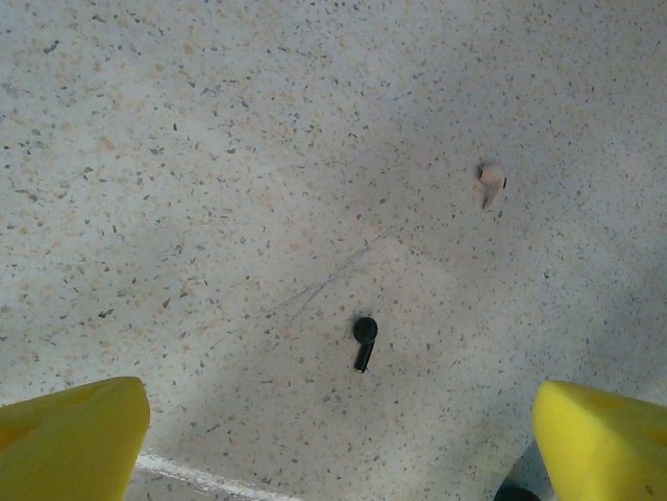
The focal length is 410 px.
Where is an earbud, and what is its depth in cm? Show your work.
Position in the image: (365, 329)
Opposite edges: (365, 317), (365, 371)
Span in pixels = 371 − 317 = 54 px
Actual span ≈ 3.1 cm
Depth = focal length × actual span ÷ span in pixels = 410 × 3.1 ÷ 54 = 23.5 cm
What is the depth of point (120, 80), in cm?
18.7
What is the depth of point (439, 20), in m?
0.260
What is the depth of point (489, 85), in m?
0.277
